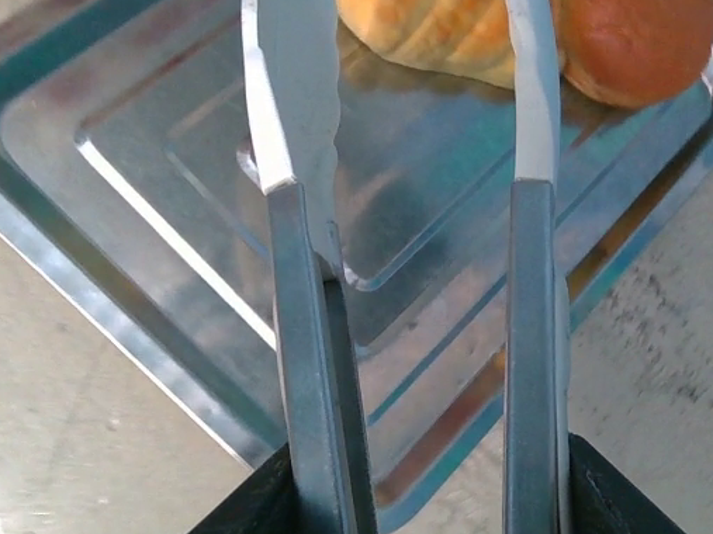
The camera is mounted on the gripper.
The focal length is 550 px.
Q1. The ridged golden croissant at (419,6) closer than 10 centimeters to the fingertips? True or false?
A1. False.

Q2. Identify whether the round brown bun at (630,20) is left or right of the gripper in the image.
A2. right

Q3. In the approach direction, what's the distance between the fingertips and the round brown bun at (630,20) (cm)?
A3. 22.3

Q4. How far is the flat grey metal tray at (146,181) from the tool's pointing line, up or down, in the wrist camera image (cm)? Use signs: + is up.
A4. 0.2

Q5. Along the gripper's axis, how far is the flat grey metal tray at (146,181) ahead of the jaws (cm)?
A5. 15.0

Q6. From the end effector's own viewpoint, up or down to point at the round brown bun at (630,20)?
A6. up

Q7. left or right of the jaws: the flat grey metal tray at (146,181)
A7. left

